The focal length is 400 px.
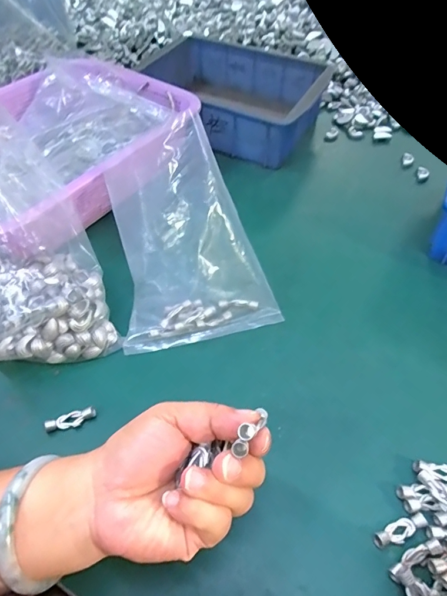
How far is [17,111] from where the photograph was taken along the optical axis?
0.498 m

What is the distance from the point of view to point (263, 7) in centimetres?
68.4

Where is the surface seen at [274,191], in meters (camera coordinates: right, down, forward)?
(0.065, -0.135, 0.513)

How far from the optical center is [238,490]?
0.215 meters

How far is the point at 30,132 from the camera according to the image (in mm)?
487

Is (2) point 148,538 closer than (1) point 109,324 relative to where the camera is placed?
Yes

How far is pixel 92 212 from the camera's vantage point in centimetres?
44.3

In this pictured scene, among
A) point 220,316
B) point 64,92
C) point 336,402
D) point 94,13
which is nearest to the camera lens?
point 336,402

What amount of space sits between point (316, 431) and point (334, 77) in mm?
563

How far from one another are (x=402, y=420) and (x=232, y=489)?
0.181 m

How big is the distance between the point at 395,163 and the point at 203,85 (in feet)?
1.112

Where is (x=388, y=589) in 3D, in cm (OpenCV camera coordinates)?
(10.3, 18.3, 25.3)

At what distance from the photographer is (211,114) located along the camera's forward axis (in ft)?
1.689

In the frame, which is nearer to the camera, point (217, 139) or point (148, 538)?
point (148, 538)

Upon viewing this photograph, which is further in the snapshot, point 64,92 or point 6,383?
point 64,92

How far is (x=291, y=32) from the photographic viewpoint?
0.656 meters

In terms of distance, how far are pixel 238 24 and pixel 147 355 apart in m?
0.615

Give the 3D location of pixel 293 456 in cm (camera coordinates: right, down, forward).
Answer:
(5.4, 12.1, 30.8)

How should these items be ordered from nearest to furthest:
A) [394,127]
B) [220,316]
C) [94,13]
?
1. [220,316]
2. [394,127]
3. [94,13]

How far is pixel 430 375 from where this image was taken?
1.148ft

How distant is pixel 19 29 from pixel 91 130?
0.243m

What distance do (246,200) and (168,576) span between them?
384mm

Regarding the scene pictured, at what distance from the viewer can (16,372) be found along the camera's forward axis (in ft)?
1.145
